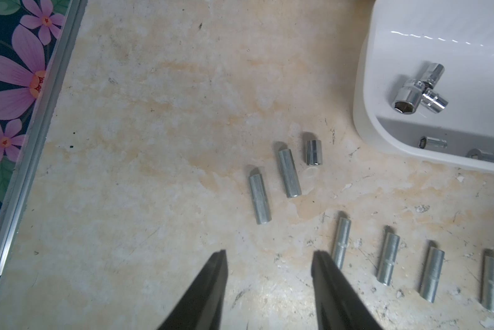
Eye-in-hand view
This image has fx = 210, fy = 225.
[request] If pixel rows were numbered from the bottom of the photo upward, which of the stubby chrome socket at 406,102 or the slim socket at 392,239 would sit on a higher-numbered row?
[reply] the stubby chrome socket
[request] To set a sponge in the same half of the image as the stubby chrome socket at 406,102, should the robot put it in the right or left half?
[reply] right
